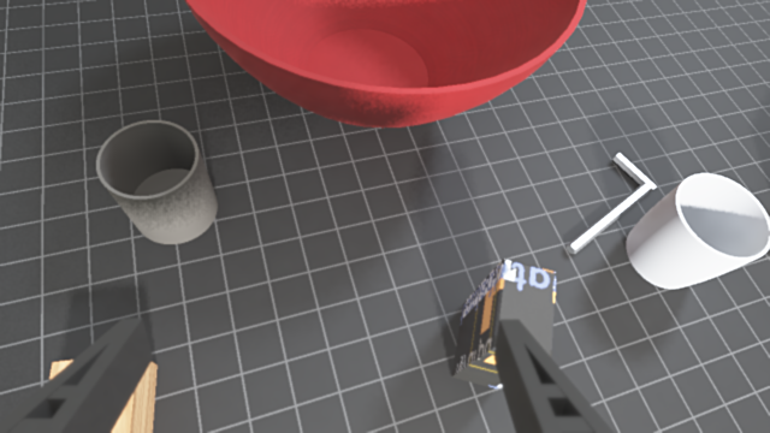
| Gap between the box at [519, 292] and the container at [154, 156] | 12 cm |
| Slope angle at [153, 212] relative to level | 90 deg |
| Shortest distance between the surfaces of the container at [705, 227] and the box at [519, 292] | 7 cm |
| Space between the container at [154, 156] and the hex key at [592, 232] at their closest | 16 cm |
